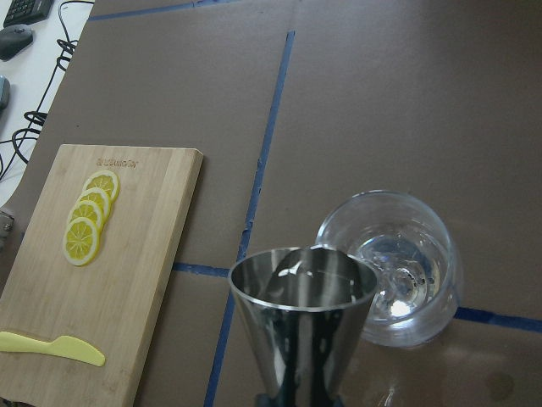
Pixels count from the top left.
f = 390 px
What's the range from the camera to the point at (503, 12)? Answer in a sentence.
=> Along the camera's viewing axis, the point at (503, 12) is 41.6 cm out.
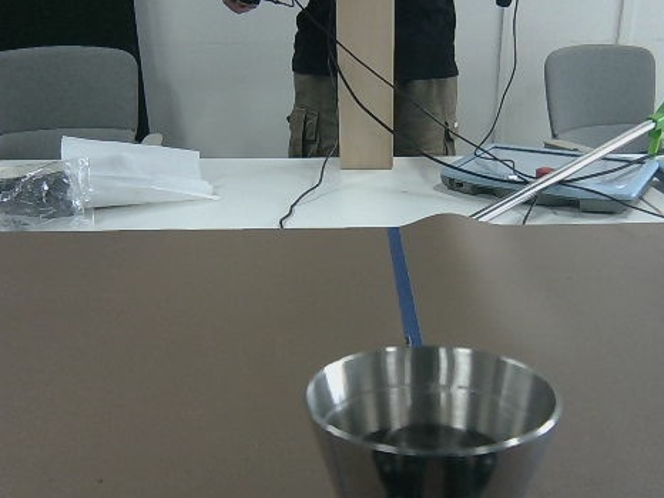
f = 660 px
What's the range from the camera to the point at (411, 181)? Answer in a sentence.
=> Along the camera's viewing axis, the point at (411, 181) is 109.3 cm out.
